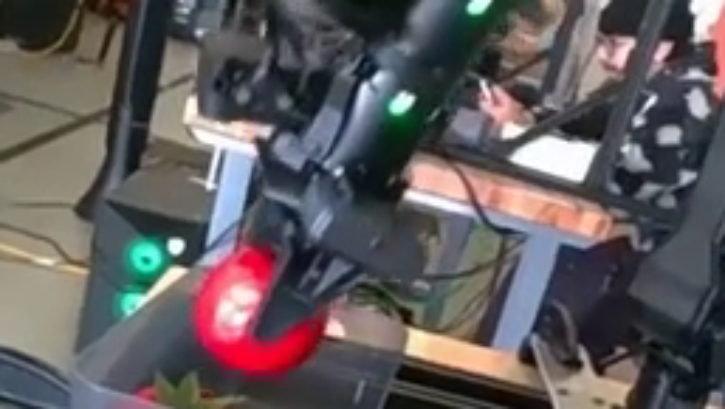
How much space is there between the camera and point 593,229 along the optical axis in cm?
170.5

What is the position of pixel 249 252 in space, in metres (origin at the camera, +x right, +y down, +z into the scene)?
(-0.056, 0.026, 0.490)

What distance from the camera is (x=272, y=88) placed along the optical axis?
0.43 m

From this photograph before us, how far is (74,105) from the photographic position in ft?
15.94

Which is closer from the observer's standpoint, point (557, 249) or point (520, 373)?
point (520, 373)

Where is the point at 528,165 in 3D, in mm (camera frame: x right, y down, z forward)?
(337, -79, 1836)

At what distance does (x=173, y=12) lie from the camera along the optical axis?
3.36 meters

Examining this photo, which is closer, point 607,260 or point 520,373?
point 520,373

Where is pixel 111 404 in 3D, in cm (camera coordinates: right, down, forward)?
(-10.8, 8.8, 41.3)

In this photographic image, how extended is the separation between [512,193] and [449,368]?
1037 mm

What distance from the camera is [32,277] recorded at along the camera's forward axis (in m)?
2.84

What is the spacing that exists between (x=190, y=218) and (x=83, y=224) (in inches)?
55.22

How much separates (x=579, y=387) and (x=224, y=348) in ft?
1.17

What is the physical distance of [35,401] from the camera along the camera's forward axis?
0.49 meters

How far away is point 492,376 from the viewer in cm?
70.9

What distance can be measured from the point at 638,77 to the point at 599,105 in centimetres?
13.7

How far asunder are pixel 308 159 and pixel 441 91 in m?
0.07

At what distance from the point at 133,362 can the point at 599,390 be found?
39.5 cm

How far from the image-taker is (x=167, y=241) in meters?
2.08

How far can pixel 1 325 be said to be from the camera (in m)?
2.50
